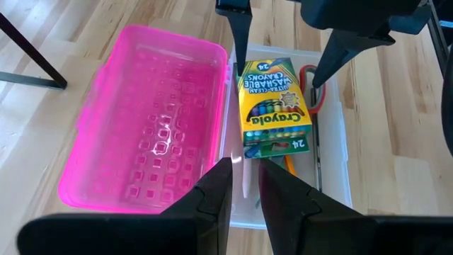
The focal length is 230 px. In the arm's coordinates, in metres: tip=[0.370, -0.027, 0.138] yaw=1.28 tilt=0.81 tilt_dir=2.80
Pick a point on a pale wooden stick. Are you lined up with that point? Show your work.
Pale wooden stick: pixel (245, 181)
Where the gripper would land, going straight down: (231, 210)
Error right in the image ≈ 0.016 m
Error up in the image ≈ 0.031 m
Image right, in the arm's axes = (cos(yaw), sin(yaw)) = (cos(1.28), sin(1.28)) = (0.287, 0.958)
Image up, in the arm's axes = (-sin(yaw), cos(yaw)) = (-0.958, 0.287)
Move = error right × image right + error up × image up = 0.016 × (0.287, 0.958) + 0.031 × (-0.958, 0.287) = (-0.025, 0.024) m
New position = tip + move = (0.370, -0.027) + (-0.025, 0.024) = (0.345, -0.003) m
Length of the move = √((-0.025)² + 0.024²) = 0.035 m
Lined up (within 0.02 m)? 0.035 ≥ 0.02, so no
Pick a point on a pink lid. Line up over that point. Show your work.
Pink lid: pixel (141, 127)
Where the gripper would land, going straight down: (231, 210)
Error right in the image ≈ -0.107 m
Error up in the image ≈ 0.093 m
Image right, in the arm's axes = (cos(yaw), sin(yaw)) = (cos(1.28), sin(1.28)) = (0.287, 0.958)
Image up, in the arm's axes = (-sin(yaw), cos(yaw)) = (-0.958, 0.287)
Move = error right × image right + error up × image up = -0.107 × (0.287, 0.958) + 0.093 × (-0.958, 0.287) = (-0.120, -0.076) m
New position = tip + move = (0.370, -0.027) + (-0.120, -0.076) = (0.250, -0.103) m
Length of the move = √((-0.120)² + (-0.076)²) = 0.142 m
Lined up already (within 0.02 m)? 0.142 ≥ 0.02, so no
